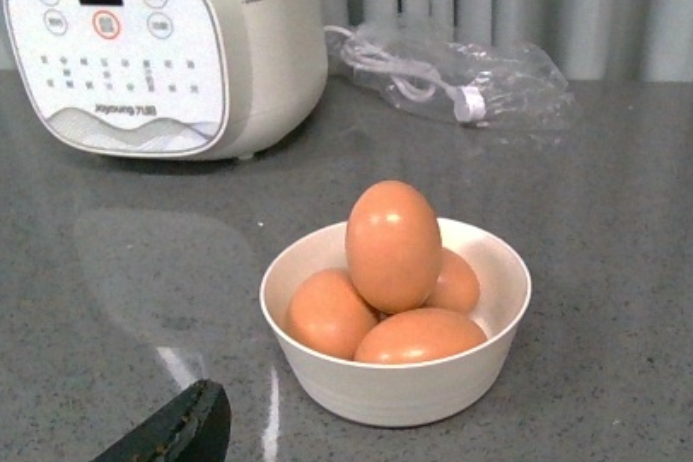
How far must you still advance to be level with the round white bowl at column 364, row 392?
It's 5 inches.
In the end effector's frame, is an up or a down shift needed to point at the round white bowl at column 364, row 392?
It's down in the gripper's frame.
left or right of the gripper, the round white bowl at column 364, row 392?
That's left.
